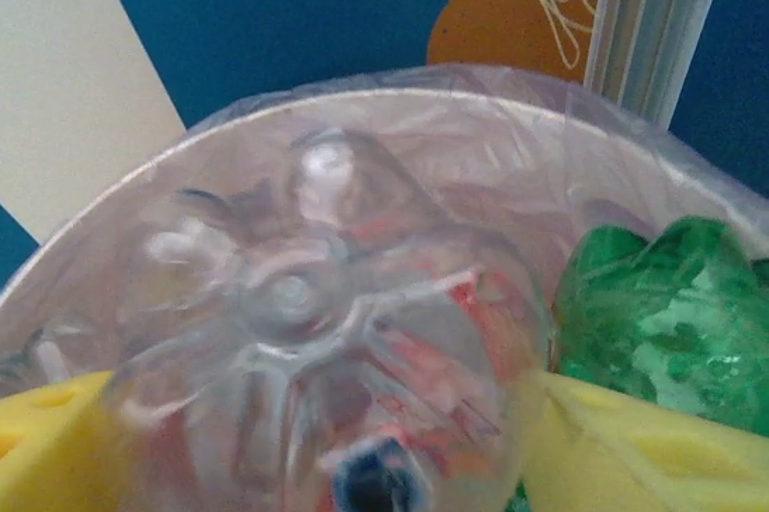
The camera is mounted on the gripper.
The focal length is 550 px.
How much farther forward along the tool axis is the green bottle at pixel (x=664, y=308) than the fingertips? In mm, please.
24 millimeters
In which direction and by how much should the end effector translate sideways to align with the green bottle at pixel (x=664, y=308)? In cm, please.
Right by 7.1 centimeters
